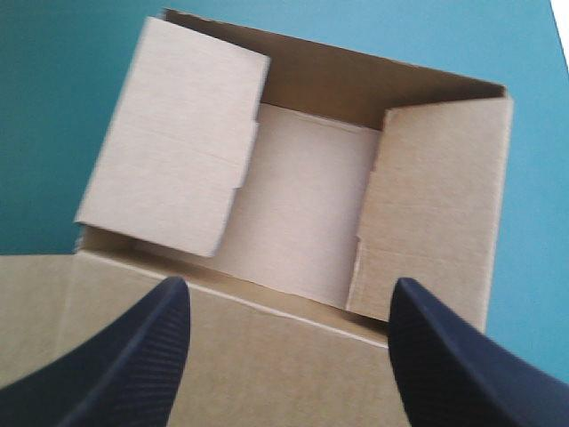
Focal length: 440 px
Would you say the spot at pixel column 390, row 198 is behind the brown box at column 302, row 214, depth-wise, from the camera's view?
no
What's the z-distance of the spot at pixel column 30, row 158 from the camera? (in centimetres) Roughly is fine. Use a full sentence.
The spot at pixel column 30, row 158 sits 44 centimetres from the camera.
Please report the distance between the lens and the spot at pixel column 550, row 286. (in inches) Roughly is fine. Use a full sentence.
The z-distance from the camera to the spot at pixel column 550, row 286 is 15 inches.
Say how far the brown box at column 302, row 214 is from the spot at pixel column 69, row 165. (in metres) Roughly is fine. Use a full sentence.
Measured in 3D, the distance from the brown box at column 302, row 214 to the spot at pixel column 69, row 165 is 0.24 metres.
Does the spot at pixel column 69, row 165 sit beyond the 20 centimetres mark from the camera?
yes
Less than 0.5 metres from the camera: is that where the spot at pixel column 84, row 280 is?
yes
